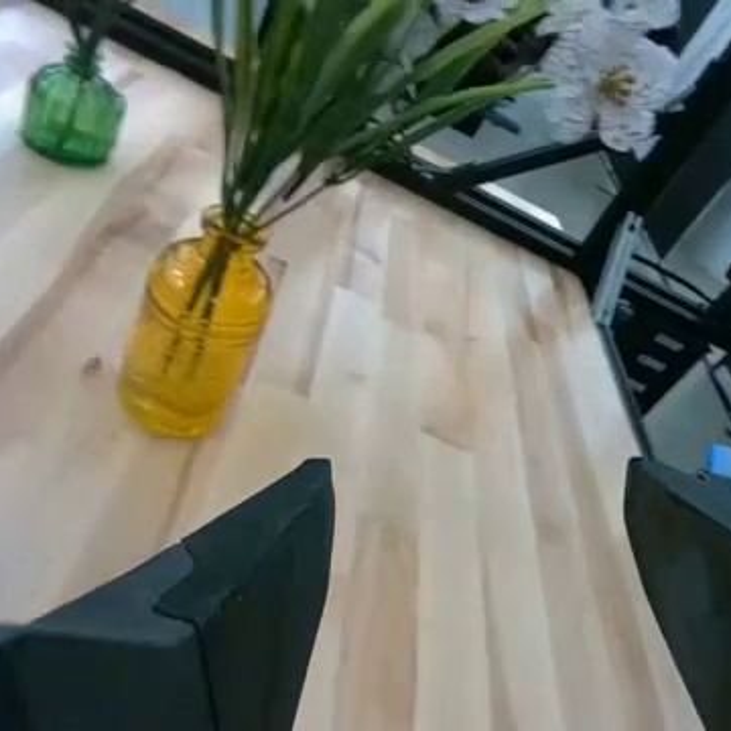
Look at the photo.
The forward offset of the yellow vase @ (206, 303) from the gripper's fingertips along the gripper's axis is 22.3 cm.
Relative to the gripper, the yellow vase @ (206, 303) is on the left.
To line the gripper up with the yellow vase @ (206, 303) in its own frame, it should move 12.1 cm to the left and 2.4 cm down.
